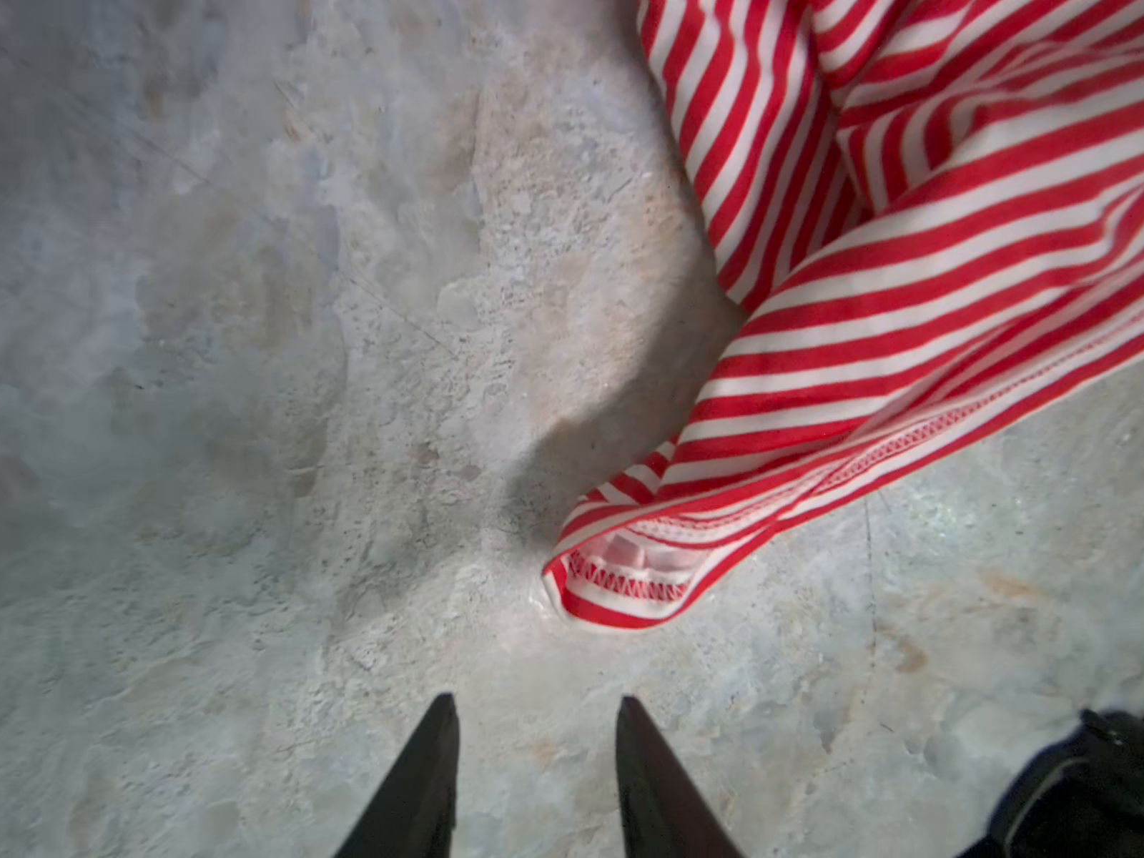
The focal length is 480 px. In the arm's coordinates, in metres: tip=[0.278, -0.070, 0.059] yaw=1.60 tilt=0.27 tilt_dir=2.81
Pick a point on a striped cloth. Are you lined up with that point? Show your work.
Striped cloth: pixel (957, 168)
Spot straight below the gripper: (514, 578)
Error right in the picture: about 0.087 m
Error up in the picture: about 0.100 m
Picture right, in the arm's axes = (cos(yaw), sin(yaw)) = (cos(1.60), sin(1.60)) = (-0.029, 1.000)
Picture up, in the arm's axes = (-sin(yaw), cos(yaw)) = (-1.000, -0.029)
Move = error right * picture right + error up * picture up = 0.087 * (-0.029, 1.000) + 0.100 * (-1.000, -0.029) = (-0.103, 0.084) m
Goal = tip + move = (0.278, -0.070) + (-0.103, 0.084) = (0.175, 0.014) m
Length of the move = sqrt((-0.103)^2 + 0.084^2) = 0.133 m
Lined up (within 0.02 m)? 0.133 >= 0.02, so no
